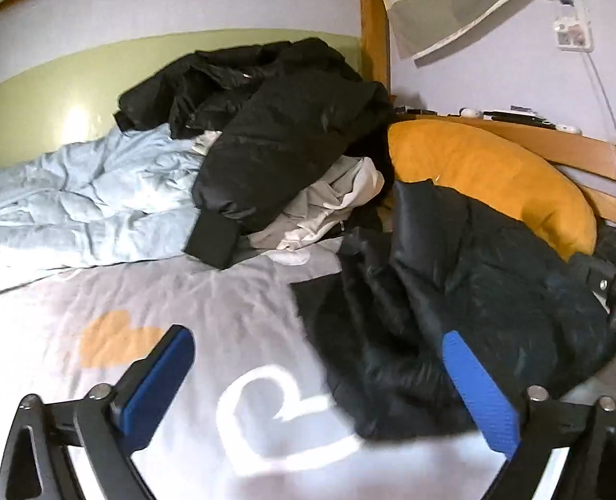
Prompt: dist the bedsheet at (230,301) to the point at (449,122)?
1: 590 mm
2: 373 mm
3: 236 mm
Response: 1: 590 mm

Prompt: Depth estimate for the point at (82,81), please.
1: 609 mm
2: 415 mm
Response: 1: 609 mm

Prompt: Can you measure the point at (369,337) to the point at (448,342)?
1: 86 mm
2: 408 mm
3: 891 mm
4: 187 mm
Response: 1: 86 mm

Prompt: Which has the larger distance to the camera, the point at (279,182) or the point at (472,288)?
1: the point at (279,182)
2: the point at (472,288)
Response: 1: the point at (279,182)

